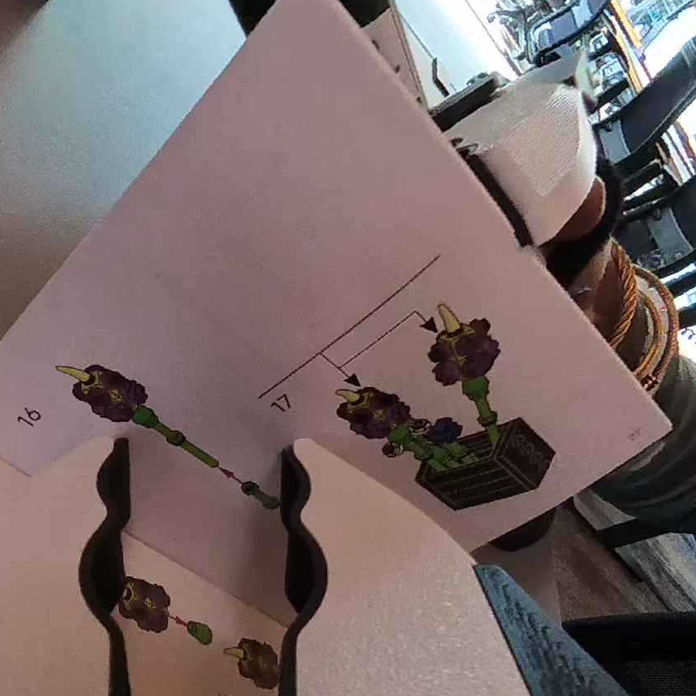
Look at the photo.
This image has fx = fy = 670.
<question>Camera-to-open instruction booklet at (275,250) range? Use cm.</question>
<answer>12.2 centimeters</answer>
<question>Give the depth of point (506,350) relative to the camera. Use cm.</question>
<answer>13.8 centimeters</answer>
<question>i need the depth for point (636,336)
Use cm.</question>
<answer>29.8 centimeters</answer>
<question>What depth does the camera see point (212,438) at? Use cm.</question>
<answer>13.7 centimeters</answer>
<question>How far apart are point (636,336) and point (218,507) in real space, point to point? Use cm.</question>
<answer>20.8 centimeters</answer>
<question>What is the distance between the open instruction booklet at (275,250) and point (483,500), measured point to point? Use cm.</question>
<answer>7.5 centimeters</answer>
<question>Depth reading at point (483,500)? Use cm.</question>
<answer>15.7 centimeters</answer>
